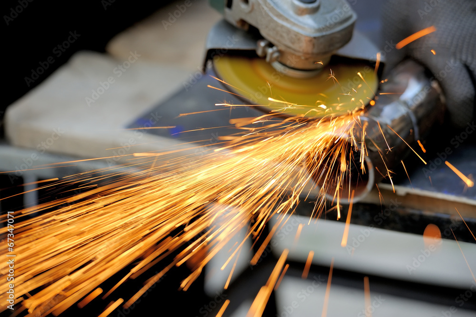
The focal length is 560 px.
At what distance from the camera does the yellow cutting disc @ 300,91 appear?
About 43.1 centimetres.
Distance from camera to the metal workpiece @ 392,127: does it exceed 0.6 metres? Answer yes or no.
No.
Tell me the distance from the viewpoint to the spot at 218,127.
About 44.7 centimetres.
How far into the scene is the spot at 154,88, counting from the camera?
About 50.0 centimetres.
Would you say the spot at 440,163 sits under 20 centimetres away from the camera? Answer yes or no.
No.
